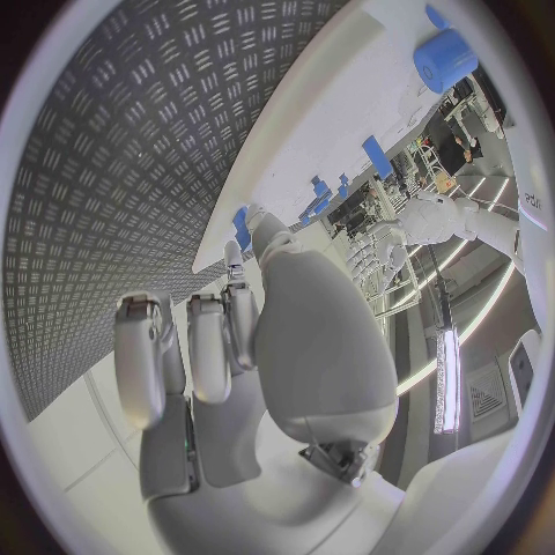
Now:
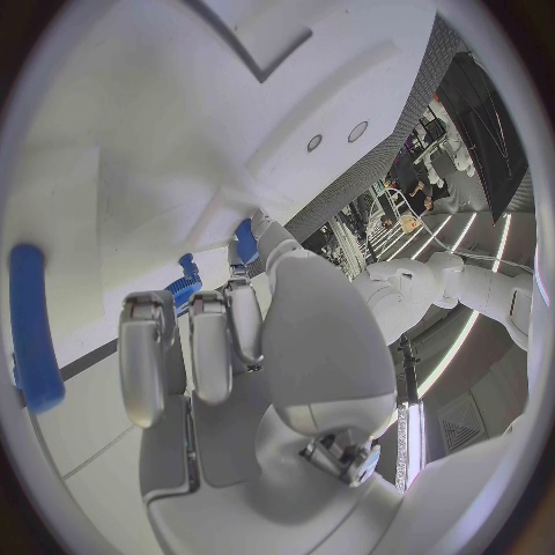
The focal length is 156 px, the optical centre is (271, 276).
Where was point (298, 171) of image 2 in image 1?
[388, 139]
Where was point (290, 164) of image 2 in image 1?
[388, 136]
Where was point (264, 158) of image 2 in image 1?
[385, 134]
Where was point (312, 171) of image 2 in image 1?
[391, 139]
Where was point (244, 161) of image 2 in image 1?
[382, 135]
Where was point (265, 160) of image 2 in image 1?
[385, 135]
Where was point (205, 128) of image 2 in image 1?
[384, 125]
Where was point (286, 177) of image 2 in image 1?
[384, 141]
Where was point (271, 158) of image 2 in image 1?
[386, 134]
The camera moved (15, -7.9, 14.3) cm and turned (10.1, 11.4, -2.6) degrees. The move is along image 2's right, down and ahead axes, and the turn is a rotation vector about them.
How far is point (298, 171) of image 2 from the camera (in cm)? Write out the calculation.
Same point in image 1: (388, 139)
Lens distortion: too large to triangulate
Depth ≈ 11.8 cm
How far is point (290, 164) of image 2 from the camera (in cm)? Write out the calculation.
Same point in image 1: (388, 136)
Lens distortion: too large to triangulate
Depth ≈ 10.3 cm
